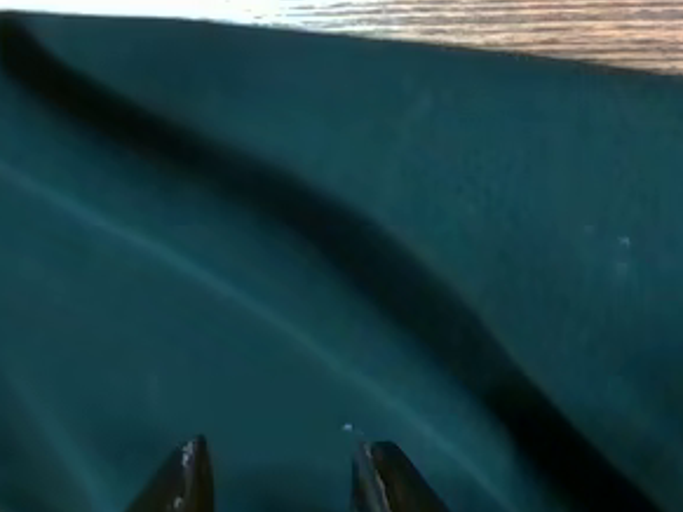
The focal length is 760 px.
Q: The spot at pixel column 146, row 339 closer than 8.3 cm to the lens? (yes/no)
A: No.
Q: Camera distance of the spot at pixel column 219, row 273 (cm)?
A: 18.8 cm.
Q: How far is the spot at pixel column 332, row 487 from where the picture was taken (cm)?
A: 19.4 cm.
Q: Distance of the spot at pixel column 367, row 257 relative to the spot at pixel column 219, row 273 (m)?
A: 0.038 m.
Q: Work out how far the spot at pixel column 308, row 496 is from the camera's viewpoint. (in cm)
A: 19.7 cm.
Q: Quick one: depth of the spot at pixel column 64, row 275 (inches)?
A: 8.3 in.
